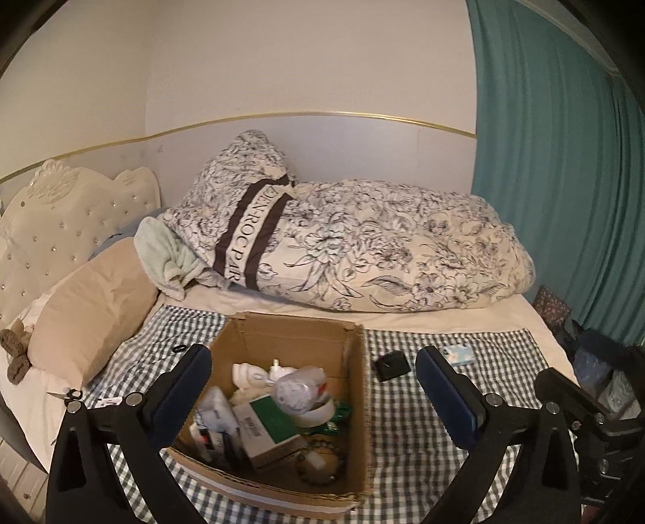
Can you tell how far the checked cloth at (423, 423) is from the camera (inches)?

It's about 14.1 inches away.

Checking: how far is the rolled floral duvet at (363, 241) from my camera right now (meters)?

Looks like 0.641 meters.

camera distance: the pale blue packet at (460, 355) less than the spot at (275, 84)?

Yes.

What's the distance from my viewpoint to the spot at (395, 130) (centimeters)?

The camera is 104.7 centimeters from the spot at (395, 130).

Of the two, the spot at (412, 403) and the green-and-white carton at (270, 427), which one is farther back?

It would be the spot at (412, 403).

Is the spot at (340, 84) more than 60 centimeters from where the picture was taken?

Yes.

